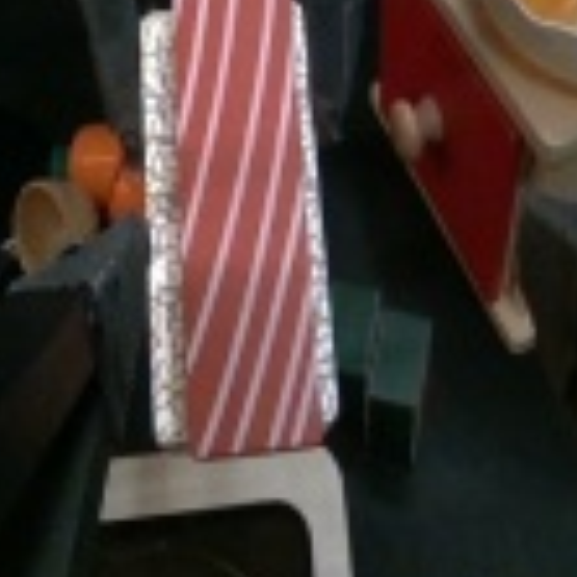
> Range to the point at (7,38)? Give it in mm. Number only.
559
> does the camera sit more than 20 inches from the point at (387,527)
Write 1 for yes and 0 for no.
0
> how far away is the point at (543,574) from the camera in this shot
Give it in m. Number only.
0.350
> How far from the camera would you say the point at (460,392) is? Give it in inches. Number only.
15.4
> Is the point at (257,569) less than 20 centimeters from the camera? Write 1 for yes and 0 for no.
0
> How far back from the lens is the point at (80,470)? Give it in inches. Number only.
4.7
